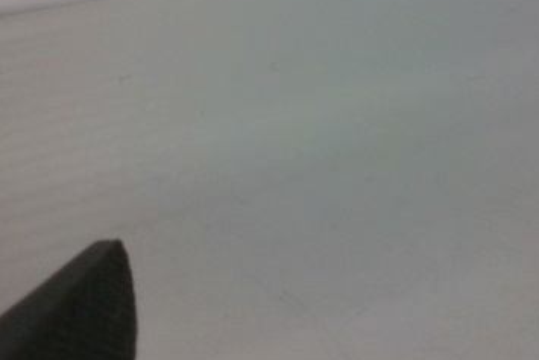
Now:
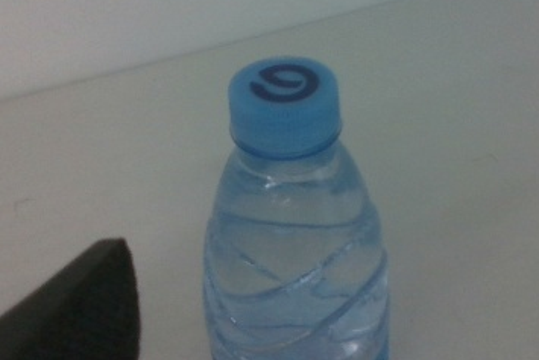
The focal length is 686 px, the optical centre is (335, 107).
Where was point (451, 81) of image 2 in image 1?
[468, 11]
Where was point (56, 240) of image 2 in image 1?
[155, 110]
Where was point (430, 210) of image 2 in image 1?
[437, 111]
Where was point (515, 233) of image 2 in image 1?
[500, 132]
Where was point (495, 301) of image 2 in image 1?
[477, 178]
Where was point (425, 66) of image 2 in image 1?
out of view
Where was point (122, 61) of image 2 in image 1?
out of view
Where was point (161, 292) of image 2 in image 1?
[234, 152]
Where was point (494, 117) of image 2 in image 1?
[498, 43]
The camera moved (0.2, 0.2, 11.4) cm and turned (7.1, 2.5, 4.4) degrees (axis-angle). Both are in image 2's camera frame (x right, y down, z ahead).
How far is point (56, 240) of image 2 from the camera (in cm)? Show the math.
Match in image 1: (155, 110)
Lens distortion: small
With the camera's turn undone = (155, 110) rotated by (-7.1, -2.5, -4.4) degrees = (125, 211)
Shift in x = 125 - 56 = 69 px
Pixels from centre = 125 - 335 = -210 px
Depth = (focal length · move right - pixels from centre · move ahead) / shift = (686 · 0.2 - (-210) · 11.4) / 69 = (137.2 - (-2394)) / 69 = 2531.2 / 69 = 36.7 cm
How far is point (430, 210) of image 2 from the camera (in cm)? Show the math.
Match in image 1: (437, 111)
Lens distortion: small
With the camera's turn undone = (437, 111) rotated by (-7.1, -2.5, -4.4) degrees = (411, 189)
Shift in y = 189 - 210 = -21 px
Pixels from centre = 189 - 107 = 82 px
Depth = (focal length · move down - pixels from centre · move ahead) / shift = (686 · 0.2 - 82 · 11.4) / (-21) = (137.2 - 934.8) / (-21) = -797.6 / (-21) = 38.0 cm
